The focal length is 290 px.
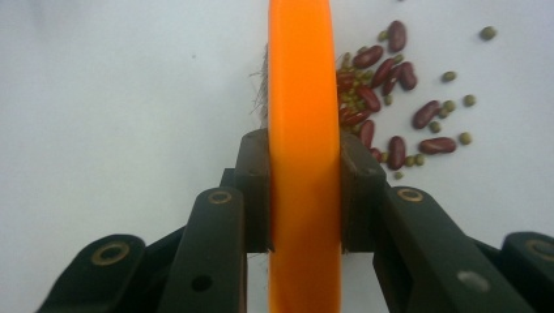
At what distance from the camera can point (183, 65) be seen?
18.3 centimetres

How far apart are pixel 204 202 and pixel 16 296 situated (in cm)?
21.8

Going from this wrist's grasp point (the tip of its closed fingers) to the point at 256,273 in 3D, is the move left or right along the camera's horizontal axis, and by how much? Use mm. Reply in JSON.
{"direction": "left", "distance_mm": 19}

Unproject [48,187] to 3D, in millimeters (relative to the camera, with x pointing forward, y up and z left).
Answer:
(201, -22, 162)

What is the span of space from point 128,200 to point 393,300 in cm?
16.6

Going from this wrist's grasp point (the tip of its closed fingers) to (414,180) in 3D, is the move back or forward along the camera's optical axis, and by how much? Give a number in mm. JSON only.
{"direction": "forward", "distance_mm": 23}

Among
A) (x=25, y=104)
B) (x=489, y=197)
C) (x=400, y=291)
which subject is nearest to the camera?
(x=400, y=291)

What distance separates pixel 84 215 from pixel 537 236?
8.86 inches

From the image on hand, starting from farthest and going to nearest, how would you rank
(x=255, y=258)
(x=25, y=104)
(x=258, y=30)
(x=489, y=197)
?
(x=25, y=104) > (x=258, y=30) > (x=255, y=258) > (x=489, y=197)

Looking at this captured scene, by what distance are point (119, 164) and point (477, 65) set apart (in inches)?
8.35

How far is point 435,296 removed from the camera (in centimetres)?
4.8

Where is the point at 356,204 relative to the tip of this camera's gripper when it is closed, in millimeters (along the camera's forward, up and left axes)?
(-35, -6, -13)

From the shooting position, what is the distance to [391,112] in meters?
0.142

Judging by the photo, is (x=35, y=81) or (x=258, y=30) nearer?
(x=258, y=30)

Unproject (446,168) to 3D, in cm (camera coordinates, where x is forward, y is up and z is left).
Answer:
(13.2, -0.6, -7.9)

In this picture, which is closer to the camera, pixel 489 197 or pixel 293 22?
pixel 293 22

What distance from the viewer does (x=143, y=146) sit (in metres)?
0.183

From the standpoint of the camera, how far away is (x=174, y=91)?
18.2cm

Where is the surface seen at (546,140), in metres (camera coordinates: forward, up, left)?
(0.123, 0.007, -0.118)

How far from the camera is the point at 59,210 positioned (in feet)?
0.640

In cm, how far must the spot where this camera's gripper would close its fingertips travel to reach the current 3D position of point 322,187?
2.9

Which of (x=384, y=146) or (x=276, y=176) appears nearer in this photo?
(x=276, y=176)

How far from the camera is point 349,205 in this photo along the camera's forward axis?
78mm

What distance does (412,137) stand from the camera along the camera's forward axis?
0.453 ft

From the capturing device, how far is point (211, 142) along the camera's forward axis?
0.555ft

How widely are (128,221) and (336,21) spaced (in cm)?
17.3
